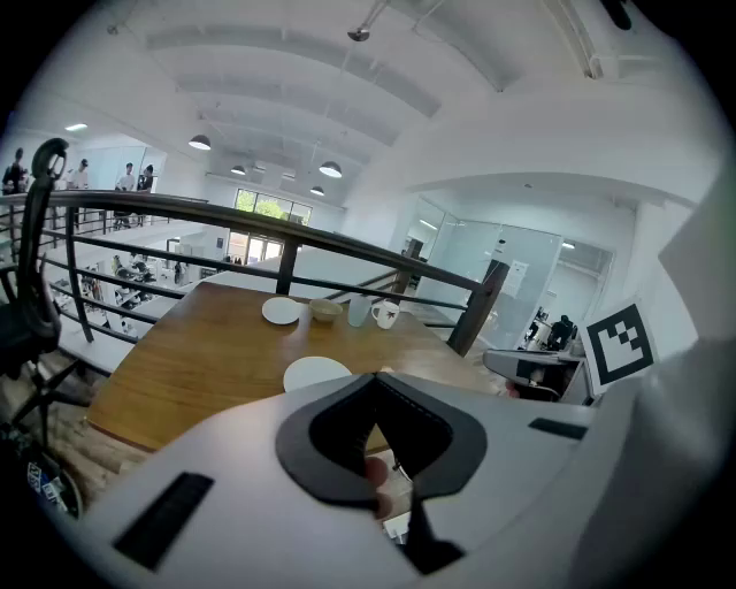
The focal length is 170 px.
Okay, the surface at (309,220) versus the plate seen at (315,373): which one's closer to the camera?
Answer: The plate seen at (315,373).
